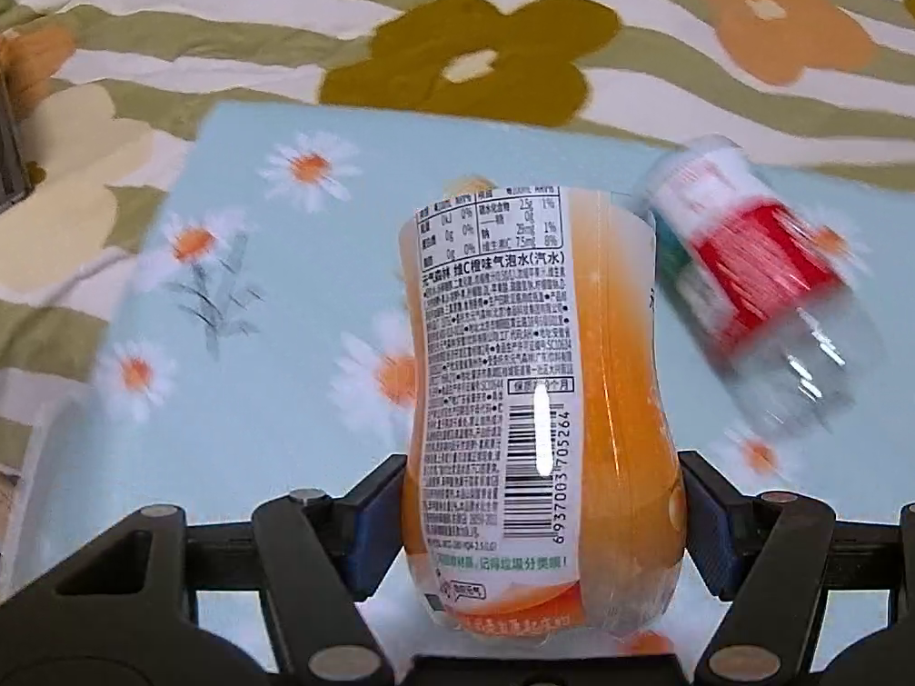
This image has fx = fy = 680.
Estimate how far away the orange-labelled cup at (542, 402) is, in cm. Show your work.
Physical span ≈ 8.3 cm
Edge pixels: (541, 186), (545, 634)
Apparent span = √((545 - 541)² + (634 - 186)²) = 448 px
Depth = focal length · physical span / apparent span = 680 · 8.3 / 448 = 12.6 cm
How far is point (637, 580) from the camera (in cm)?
11.8
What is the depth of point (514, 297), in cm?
12.2
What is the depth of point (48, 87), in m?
0.580
